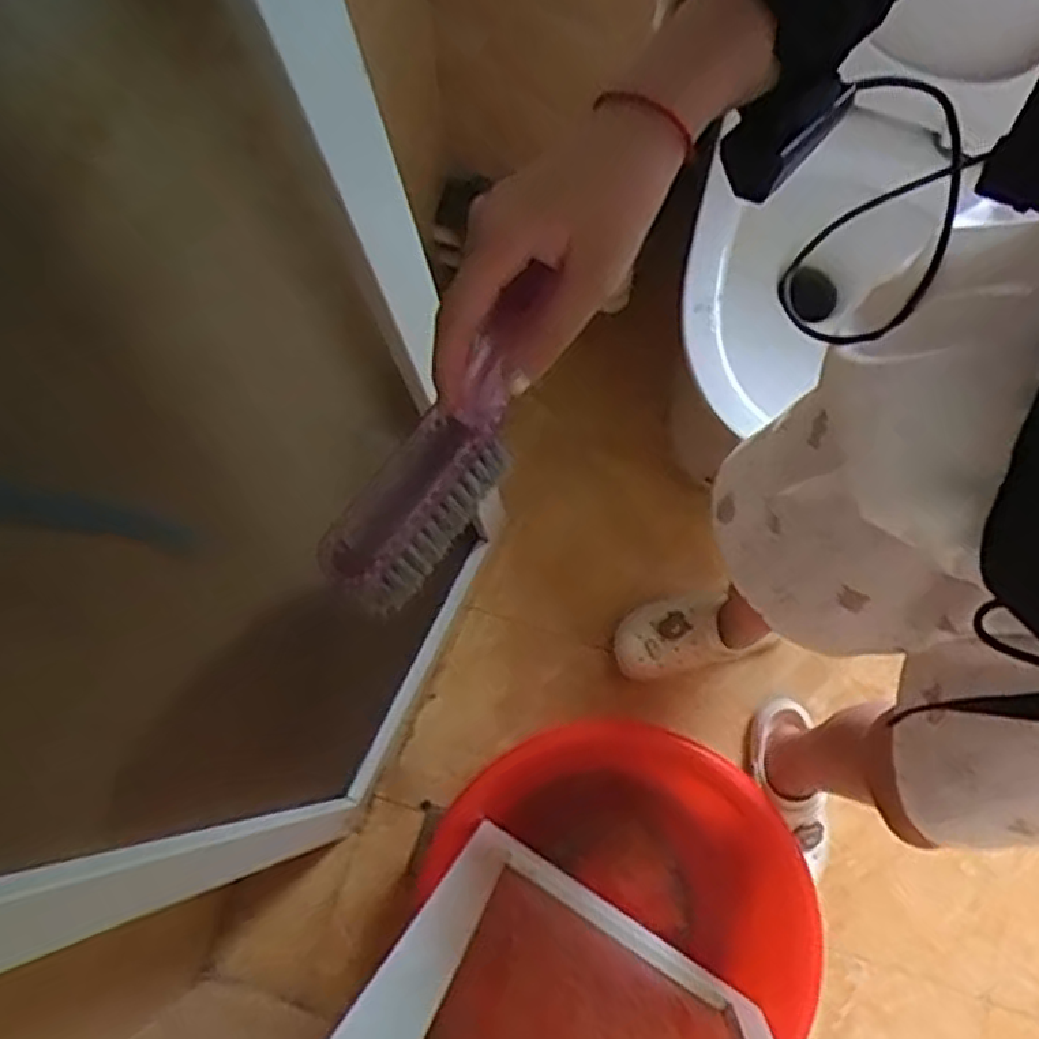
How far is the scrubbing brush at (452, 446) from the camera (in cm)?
37.9
